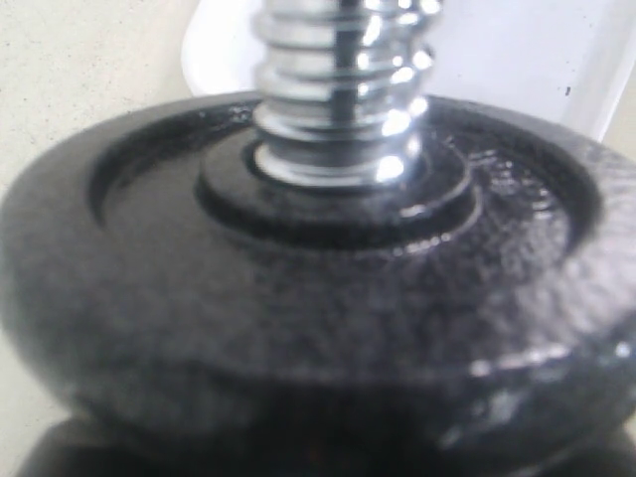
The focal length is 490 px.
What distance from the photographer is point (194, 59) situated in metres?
0.26

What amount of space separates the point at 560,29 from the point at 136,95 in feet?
0.71

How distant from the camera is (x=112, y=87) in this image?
257mm

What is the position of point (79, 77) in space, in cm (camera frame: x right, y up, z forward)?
(-12.4, 7.3, 26.0)

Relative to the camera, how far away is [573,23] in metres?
0.25

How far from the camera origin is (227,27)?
0.850ft

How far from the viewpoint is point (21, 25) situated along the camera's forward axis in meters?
0.27

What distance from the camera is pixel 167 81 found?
25.6 cm

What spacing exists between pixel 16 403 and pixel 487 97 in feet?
0.89

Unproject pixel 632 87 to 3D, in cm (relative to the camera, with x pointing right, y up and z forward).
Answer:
(15.4, 6.2, 24.0)

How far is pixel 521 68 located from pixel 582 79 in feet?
0.10

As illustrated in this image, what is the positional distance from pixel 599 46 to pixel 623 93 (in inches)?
1.04

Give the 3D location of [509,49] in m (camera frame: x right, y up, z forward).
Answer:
(0.097, 0.084, 0.247)

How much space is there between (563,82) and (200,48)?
7.27 inches

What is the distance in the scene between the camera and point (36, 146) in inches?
10.02

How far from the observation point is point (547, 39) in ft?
0.81

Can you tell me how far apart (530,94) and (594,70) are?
0.109 ft

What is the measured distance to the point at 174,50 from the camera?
0.850ft
